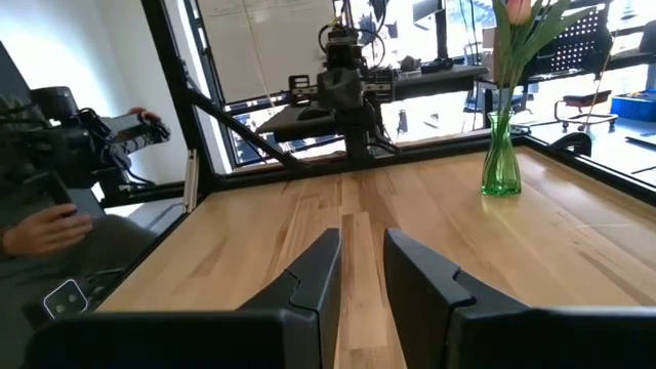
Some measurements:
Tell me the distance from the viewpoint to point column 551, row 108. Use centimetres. Roughly 365.6 cm from the viewpoint.
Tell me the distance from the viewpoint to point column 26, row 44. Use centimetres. Roughly 249.5 cm from the viewpoint.
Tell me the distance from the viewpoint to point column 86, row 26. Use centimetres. Roughly 302.4 cm from the viewpoint.
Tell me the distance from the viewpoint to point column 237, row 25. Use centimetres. Roughly 305.0 cm from the viewpoint.
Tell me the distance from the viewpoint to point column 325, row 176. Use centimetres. Roughly 77.1 cm from the viewpoint.
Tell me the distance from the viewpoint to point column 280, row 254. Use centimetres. Roughly 47.7 cm from the viewpoint.
